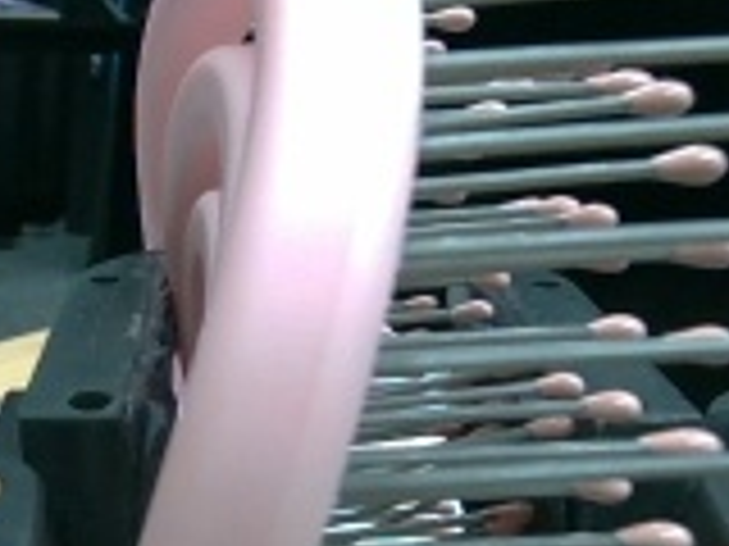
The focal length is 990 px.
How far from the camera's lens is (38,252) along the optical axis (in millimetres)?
2632

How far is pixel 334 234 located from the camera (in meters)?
0.059

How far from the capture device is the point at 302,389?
0.057 meters

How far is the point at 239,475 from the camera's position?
0.185ft

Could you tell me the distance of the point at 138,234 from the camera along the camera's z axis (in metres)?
1.614

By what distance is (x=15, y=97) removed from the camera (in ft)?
8.248

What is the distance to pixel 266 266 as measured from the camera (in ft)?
0.191

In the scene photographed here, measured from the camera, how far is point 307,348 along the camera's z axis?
0.057 m

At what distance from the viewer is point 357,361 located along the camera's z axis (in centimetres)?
5.8

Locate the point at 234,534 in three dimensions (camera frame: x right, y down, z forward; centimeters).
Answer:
(-0.8, 1.5, 5.6)
